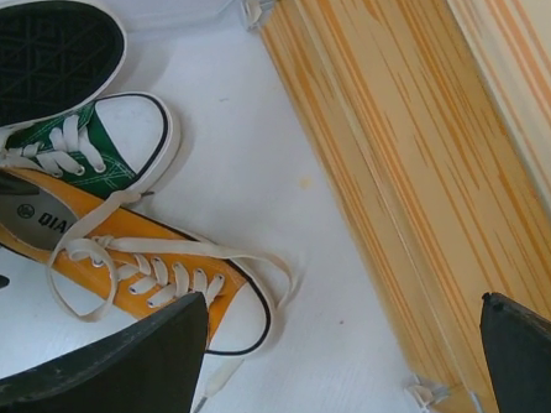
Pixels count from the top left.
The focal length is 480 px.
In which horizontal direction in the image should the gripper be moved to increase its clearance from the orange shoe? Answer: Right
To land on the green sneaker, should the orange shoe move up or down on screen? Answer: Up
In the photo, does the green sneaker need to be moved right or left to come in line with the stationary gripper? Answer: Right
